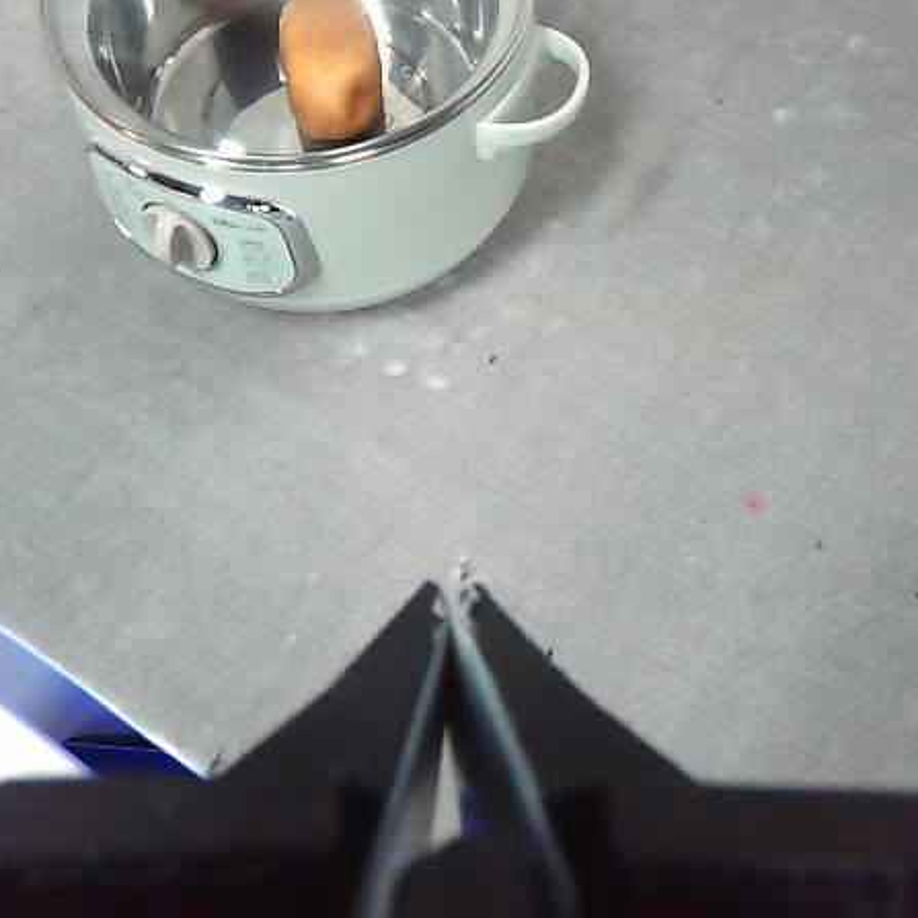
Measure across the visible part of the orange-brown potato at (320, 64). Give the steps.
Physical size ~ 5.0 cm
Opposite edges: (284, 72), (379, 53)
Size in pixels = sqrt((379 - 284)**2 + (72 - 53)**2) = 97 px
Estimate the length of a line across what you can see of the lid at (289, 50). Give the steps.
Physical size ~ 21.9 cm
Opposite edges: (56, 50), (516, 50)
Size in pixels = 516 - 56 = 460 px
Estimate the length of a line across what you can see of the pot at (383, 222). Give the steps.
Physical size ~ 23.4 cm
Opposite edges: (77, 122), (571, 122)
Size in pixels = 571 - 77 = 494 px
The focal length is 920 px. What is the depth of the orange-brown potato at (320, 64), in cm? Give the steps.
Distance from the camera = focal length * physical size / size in pixels = 920 * 5.0 / 97 = 47.4 cm
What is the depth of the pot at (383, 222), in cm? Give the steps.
Distance from the camera = focal length * physical size / size in pixels = 920 * 23.4 / 494 = 43.6 cm
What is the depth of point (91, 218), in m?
0.555
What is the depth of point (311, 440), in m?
0.494
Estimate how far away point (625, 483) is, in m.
0.482
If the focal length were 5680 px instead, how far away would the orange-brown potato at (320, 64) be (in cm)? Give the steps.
Distance from the camera = focal length * physical size / size in pixels = 5680 * 5.0 / 97 = 292.8 cm
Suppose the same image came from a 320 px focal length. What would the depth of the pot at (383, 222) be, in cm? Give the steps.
Distance from the camera = focal length * physical size / size in pixels = 320 * 23.4 / 494 = 15.2 cm
